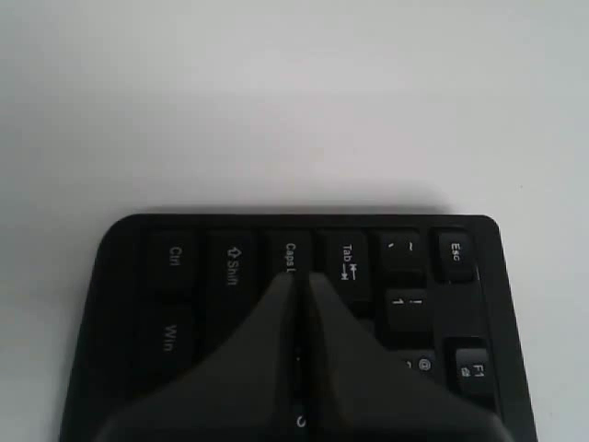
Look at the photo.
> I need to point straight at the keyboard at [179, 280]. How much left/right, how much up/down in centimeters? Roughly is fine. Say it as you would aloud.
Left by four centimetres / up by zero centimetres.
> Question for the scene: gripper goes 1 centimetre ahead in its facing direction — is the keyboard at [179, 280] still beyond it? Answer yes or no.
Yes.
